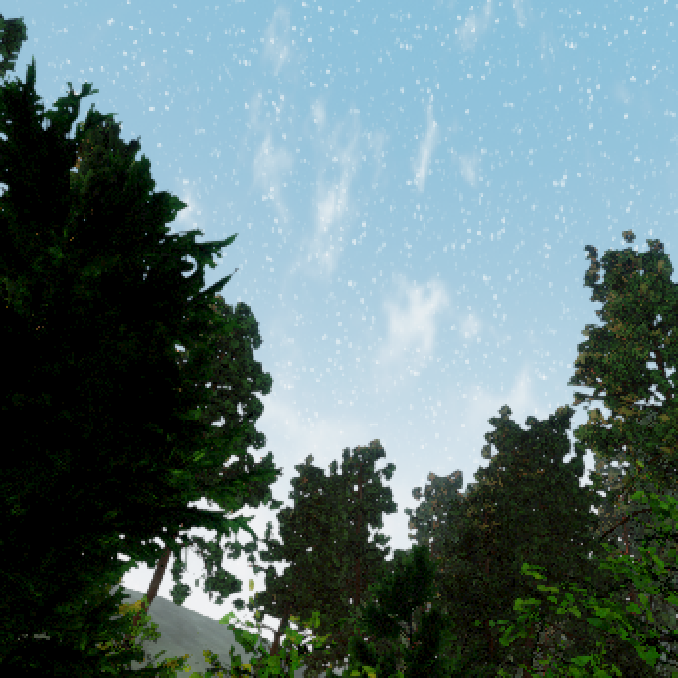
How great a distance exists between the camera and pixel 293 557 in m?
41.4

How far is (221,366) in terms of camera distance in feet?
134

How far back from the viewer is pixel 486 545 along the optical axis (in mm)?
42706

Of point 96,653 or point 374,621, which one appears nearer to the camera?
point 96,653

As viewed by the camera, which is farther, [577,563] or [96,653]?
[577,563]

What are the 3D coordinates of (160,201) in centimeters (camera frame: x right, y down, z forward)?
(-138, -104, 535)

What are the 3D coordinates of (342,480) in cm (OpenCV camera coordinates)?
(48, 1274, 5570)

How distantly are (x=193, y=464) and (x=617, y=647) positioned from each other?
194 feet

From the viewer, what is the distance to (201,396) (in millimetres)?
3023

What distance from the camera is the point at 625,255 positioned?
60117 mm

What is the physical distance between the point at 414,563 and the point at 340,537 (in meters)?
24.8

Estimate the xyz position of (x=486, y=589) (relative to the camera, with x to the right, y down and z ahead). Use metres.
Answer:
(9.30, 15.93, 37.99)

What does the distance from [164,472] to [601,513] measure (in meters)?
75.9

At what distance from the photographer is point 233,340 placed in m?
43.8

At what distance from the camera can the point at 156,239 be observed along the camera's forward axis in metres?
5.22

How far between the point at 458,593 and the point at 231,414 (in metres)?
18.4

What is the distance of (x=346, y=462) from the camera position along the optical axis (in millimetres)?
56256

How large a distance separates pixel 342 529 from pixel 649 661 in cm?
3517

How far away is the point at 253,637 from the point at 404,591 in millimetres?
13905

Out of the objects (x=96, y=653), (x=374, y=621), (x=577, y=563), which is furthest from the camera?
(x=577, y=563)

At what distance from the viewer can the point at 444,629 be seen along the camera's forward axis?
2192cm

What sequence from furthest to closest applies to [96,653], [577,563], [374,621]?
[577,563] > [374,621] > [96,653]
